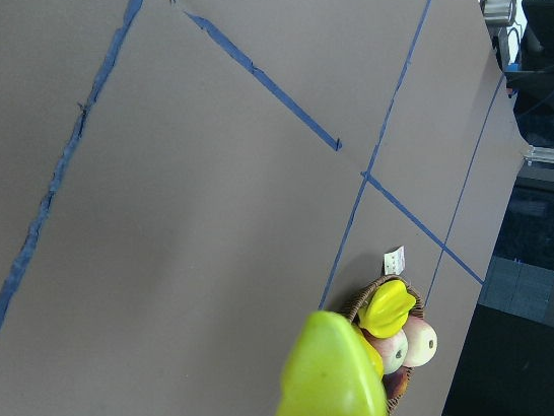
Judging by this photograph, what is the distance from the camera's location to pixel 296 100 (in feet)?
1.638

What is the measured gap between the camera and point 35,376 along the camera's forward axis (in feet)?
1.093

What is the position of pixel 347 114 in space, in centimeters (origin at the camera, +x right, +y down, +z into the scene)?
(8.6, -11.5, 58.0)

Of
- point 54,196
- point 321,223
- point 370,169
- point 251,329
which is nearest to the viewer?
point 54,196

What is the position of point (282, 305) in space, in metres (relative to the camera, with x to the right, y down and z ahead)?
(0.007, 0.116, 0.554)

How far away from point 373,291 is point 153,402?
1.090ft

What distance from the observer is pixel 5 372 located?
1.038 feet

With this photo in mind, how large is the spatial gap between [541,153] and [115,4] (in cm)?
127.5

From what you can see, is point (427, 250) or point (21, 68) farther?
point (427, 250)

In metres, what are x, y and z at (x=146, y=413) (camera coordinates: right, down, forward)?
(-0.117, 0.185, 0.421)

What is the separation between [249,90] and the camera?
442 millimetres

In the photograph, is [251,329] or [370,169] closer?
[251,329]

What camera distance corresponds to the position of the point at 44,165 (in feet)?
1.020

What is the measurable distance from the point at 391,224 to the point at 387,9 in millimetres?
312

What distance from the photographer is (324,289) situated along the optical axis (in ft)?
2.038

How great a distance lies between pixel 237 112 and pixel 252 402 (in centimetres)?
33.3

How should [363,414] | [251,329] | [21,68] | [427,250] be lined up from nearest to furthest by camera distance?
[363,414], [21,68], [251,329], [427,250]

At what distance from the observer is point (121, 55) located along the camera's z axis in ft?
1.108

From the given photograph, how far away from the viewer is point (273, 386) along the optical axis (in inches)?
22.53

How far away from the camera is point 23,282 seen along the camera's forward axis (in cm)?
31.5

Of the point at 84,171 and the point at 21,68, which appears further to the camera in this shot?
the point at 84,171

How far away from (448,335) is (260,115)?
2.894 feet

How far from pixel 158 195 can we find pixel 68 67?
11.7 centimetres
